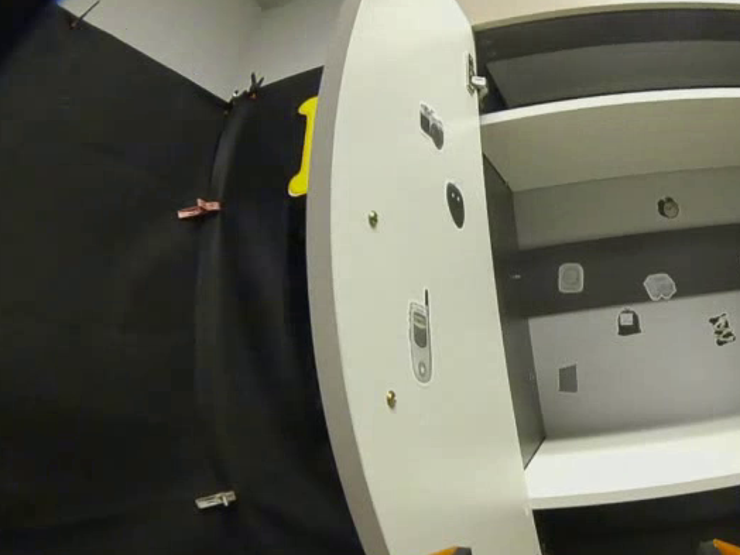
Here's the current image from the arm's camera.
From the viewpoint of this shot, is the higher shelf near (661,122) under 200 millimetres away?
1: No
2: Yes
1
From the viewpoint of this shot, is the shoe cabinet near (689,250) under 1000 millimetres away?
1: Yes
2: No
1
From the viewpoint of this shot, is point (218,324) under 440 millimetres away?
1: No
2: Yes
1
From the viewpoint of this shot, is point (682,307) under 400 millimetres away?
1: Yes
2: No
2
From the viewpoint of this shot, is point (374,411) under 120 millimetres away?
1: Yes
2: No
2
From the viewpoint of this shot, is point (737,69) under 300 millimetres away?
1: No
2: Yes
1
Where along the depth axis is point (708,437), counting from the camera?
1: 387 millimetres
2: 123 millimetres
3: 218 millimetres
1
